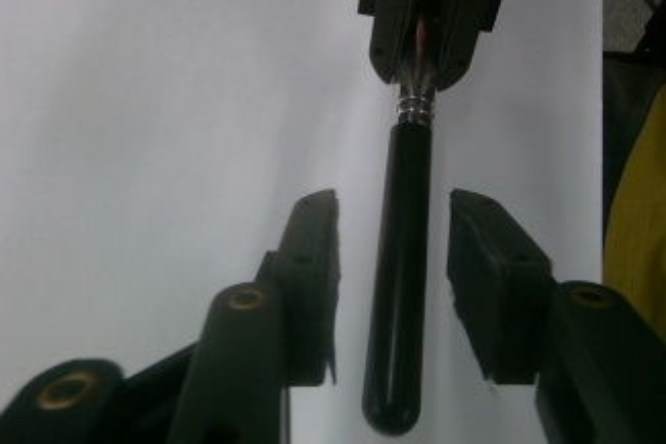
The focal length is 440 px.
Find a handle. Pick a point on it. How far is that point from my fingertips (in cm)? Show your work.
Where the fingertips would meet: at (392, 223), depth ~ 11.2 cm
Handle: at (391, 383), depth ~ 8.6 cm
Forward = object depth - fingertip depth = 8.6 - 11.2 = -2.6 cm
Right of the fingertips ~ -0.3 cm
Down from the fingertips ~ 3.0 cm
Distance = sqrt(forward**2 + right**2 + down**2) = sqrt((-2.6)**2 + (-0.3)**2 + 3.0**2) = 4.0 cm
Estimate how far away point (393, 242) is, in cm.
10.1
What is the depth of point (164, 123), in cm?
18.6
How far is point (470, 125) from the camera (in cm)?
19.5
